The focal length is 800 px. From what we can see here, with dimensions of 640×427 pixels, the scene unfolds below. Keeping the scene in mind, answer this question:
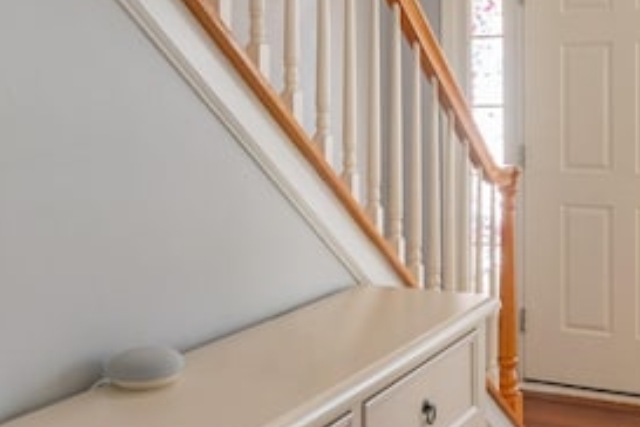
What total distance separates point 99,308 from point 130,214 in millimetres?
145

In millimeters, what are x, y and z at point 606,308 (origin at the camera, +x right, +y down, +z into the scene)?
(1252, 414, 3443)

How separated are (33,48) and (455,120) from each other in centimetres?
143

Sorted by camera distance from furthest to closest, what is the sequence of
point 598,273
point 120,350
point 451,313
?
point 598,273 > point 451,313 > point 120,350

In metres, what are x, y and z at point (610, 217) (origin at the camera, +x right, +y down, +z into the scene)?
(1.26, 0.02, 3.39)

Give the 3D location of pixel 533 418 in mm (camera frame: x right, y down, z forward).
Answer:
(889, 842, 3335)

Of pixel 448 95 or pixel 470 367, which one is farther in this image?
pixel 448 95

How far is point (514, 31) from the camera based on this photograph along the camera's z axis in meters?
3.52

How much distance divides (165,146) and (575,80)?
2.51 meters

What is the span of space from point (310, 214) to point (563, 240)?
2.15 metres

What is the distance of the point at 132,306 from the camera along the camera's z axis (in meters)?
1.30

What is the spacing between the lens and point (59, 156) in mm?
1156

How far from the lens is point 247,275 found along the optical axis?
5.01ft

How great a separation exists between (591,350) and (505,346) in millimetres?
1143

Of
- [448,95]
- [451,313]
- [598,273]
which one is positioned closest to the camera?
[451,313]

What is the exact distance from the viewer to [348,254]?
5.92 feet

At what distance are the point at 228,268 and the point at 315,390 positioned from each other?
0.37m

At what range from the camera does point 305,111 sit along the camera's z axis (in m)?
3.08

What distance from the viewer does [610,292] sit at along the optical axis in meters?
3.43

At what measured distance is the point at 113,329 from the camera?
1.27 metres

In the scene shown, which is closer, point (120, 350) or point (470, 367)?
point (120, 350)

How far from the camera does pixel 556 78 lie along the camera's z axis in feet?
11.2
